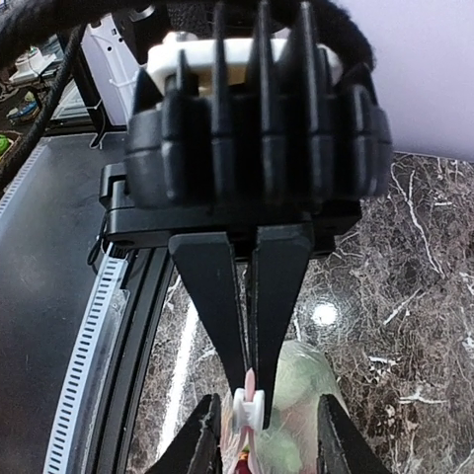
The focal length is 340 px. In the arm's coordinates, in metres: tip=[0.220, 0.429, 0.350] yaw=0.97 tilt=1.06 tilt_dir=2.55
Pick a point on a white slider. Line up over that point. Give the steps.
White slider: pixel (248, 407)
Where the gripper would land: (270, 414)
Gap right in the picture ≈ -0.008 m
Gap up in the picture ≈ 0.003 m
Picture right, in the arm's axes = (cos(yaw), sin(yaw)) = (cos(0.97), sin(0.97)) = (0.565, 0.825)
Picture up, in the arm's axes = (-sin(yaw), cos(yaw)) = (-0.825, 0.565)
Move = gap right · picture right + gap up · picture up = -0.008 · (0.565, 0.825) + 0.003 · (-0.825, 0.565) = (-0.007, -0.005) m
New position = tip + move = (0.220, 0.429) + (-0.007, -0.005) = (0.213, 0.424) m
Length of the move = √((-0.007)² + (-0.005)²) = 0.009 m
Lined up already (within 0.02 m)? 0.009 < 0.02, so yes
